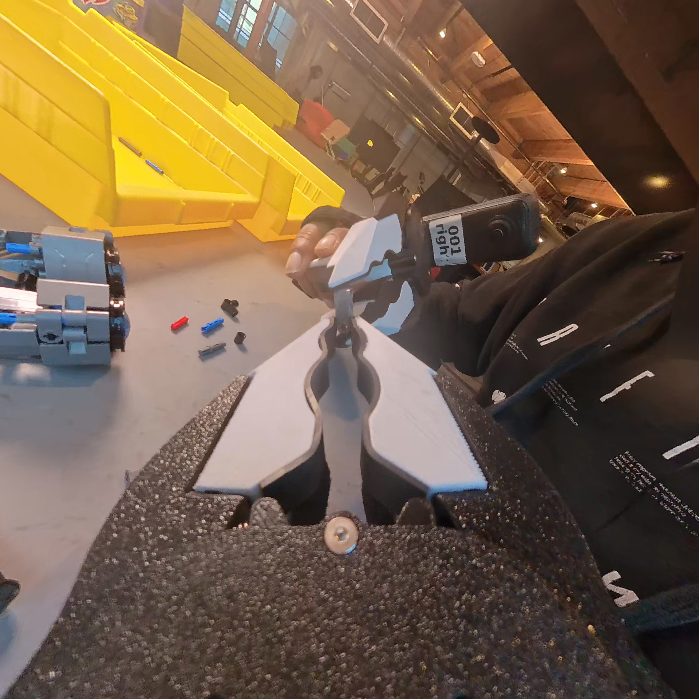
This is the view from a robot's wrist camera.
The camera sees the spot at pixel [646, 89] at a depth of 2.804 metres.
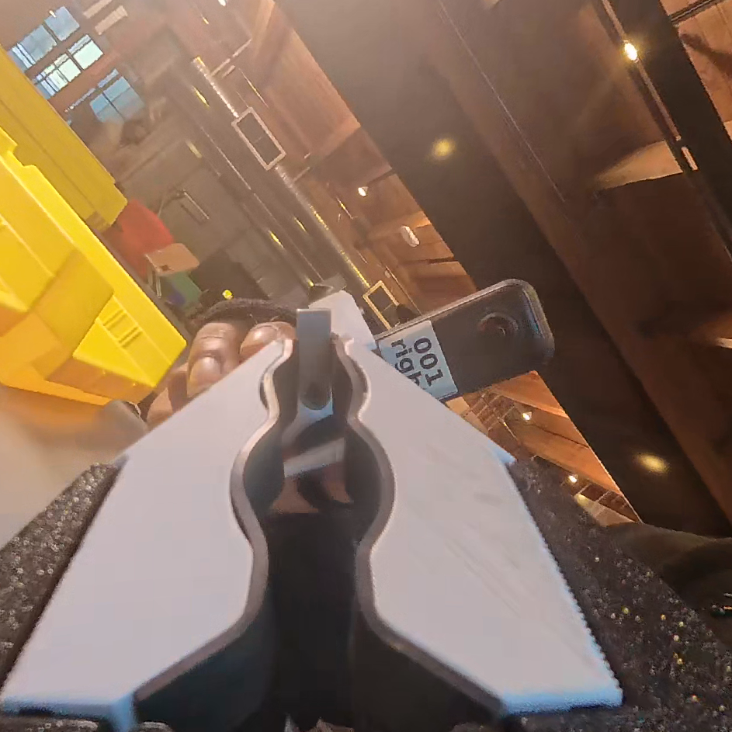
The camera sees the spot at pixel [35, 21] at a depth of 4.488 metres.
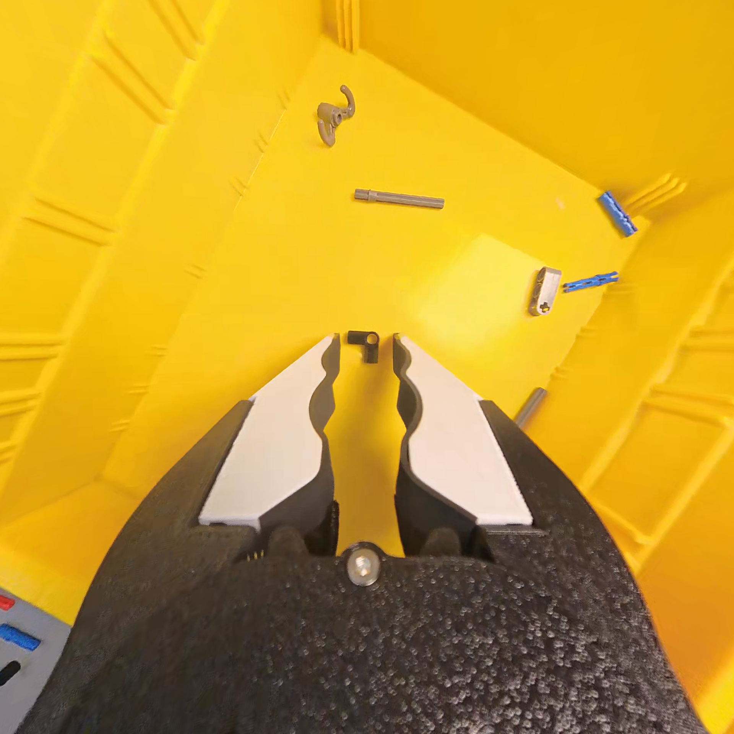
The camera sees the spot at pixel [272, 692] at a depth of 0.039 metres.
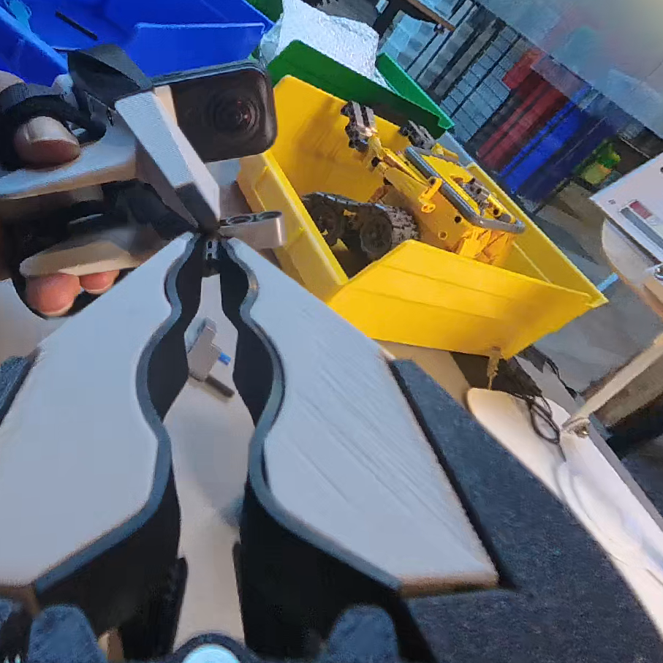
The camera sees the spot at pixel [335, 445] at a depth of 0.082 metres.
